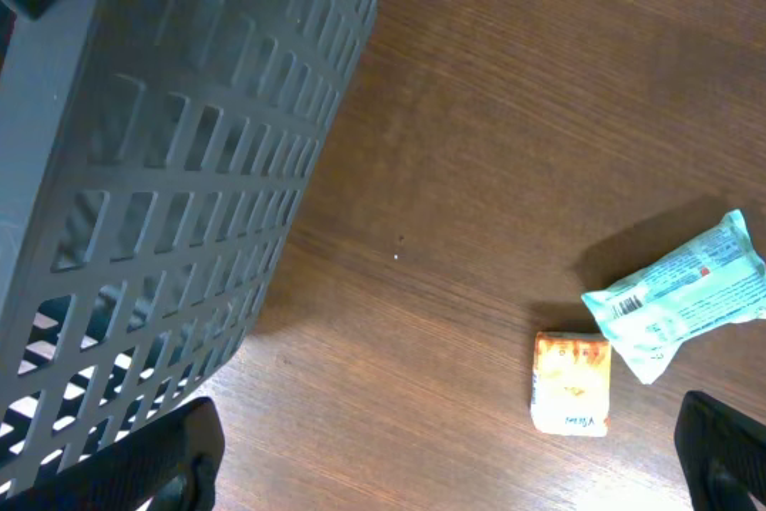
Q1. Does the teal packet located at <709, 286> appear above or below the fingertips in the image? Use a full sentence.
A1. In the image, the teal packet located at <709, 286> is above the fingertips.

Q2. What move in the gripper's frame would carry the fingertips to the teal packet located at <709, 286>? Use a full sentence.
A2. The TCP reaches the teal packet located at <709, 286> after a tool-frame translation of 17.6 cm right, 8.4 cm down and 20.4 cm forward.

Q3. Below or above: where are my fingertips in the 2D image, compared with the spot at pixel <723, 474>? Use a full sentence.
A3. In the 2D image, the fingertips are above the spot at pixel <723, 474>.

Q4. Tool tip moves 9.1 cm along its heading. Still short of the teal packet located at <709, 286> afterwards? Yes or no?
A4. Yes.

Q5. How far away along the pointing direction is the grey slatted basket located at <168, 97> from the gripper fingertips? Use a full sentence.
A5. In the pointing direction, the distance still to close between the jaws and the grey slatted basket located at <168, 97> is 8.8 cm.

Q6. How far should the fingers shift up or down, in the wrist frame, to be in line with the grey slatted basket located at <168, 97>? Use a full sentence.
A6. Viewed through the wrist-mounted camera, the grey slatted basket located at <168, 97> is displaced vertically from the gripper's boresight by 5.3 cm up.

